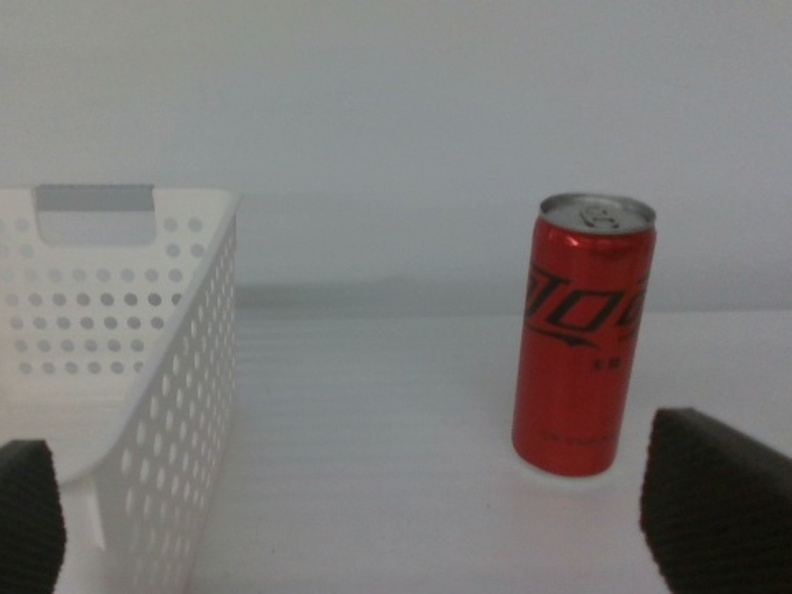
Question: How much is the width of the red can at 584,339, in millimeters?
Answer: 54 millimeters

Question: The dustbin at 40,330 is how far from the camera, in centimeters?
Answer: 46.4 centimeters

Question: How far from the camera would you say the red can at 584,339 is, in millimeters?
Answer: 361 millimeters

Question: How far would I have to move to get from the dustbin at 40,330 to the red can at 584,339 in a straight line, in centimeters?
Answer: 31.9 centimeters

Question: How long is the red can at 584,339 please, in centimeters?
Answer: 14.8 centimeters

